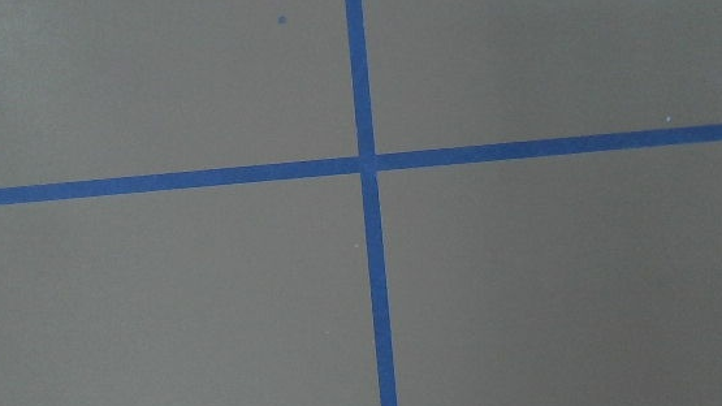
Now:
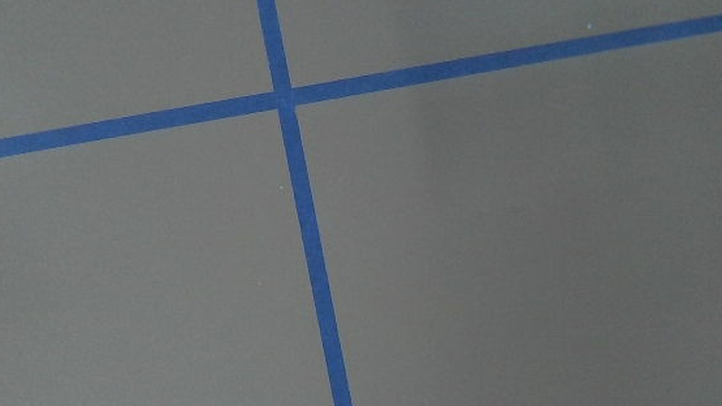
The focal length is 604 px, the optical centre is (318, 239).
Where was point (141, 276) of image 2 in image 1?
[221, 314]
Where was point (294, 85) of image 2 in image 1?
[378, 152]
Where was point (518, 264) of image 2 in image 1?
[575, 341]
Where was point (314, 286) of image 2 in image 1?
[377, 340]
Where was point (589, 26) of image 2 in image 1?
[669, 119]
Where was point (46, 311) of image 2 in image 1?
[134, 336]
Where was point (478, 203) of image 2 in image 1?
[541, 278]
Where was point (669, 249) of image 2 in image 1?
out of view
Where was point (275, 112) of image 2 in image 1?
[357, 175]
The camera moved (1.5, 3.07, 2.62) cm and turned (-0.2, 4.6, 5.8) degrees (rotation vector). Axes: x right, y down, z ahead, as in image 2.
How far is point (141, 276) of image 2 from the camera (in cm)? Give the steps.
Same point in image 1: (221, 314)
Lens distortion: small
Without the rotation = (221, 314) rotated by (0.2, -4.6, -5.8) degrees = (179, 325)
Parallax in y = 325 − 276 = 49 px
Pixels from centre = 325 − 239 = 86 px
Depth = (focal length × move down − pixels from centre × move ahead) ÷ parallax = (604 × 3.07 − 86 × 2.62) ÷ 49 = (1854.28 − 225.32) ÷ 49 = 1628.96 ÷ 49 = 33.2 cm
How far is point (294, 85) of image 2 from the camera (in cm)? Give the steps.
Same point in image 1: (378, 152)
Lens distortion: small
Without the rotation = (378, 152) rotated by (0.2, -4.6, -5.8) degrees = (320, 147)
Parallax in y = 147 − 85 = 62 px
Pixels from centre = 147 − 239 = -92 px
Depth = (focal length × move down − pixels from centre × move ahead) ÷ parallax = (604 × 3.07 − (-92) × 2.62) ÷ 62 = (1854.28 − (-241.04)) ÷ 62 = 2095.32 ÷ 62 = 33.8 cm
